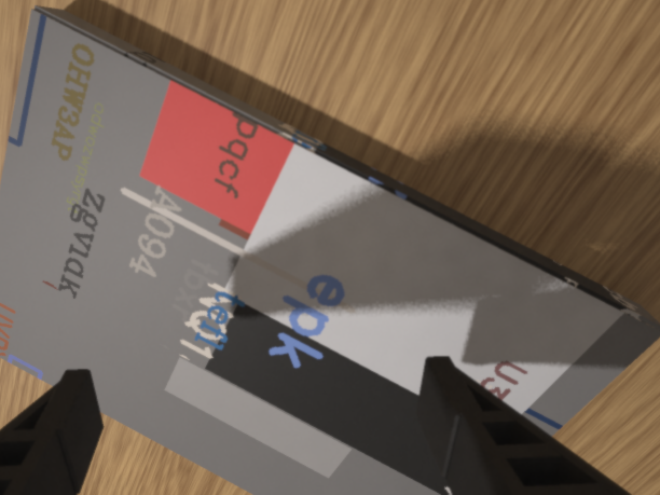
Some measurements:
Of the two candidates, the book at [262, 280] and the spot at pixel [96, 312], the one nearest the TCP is the book at [262, 280].
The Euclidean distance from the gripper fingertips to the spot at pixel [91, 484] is 0.140 m.
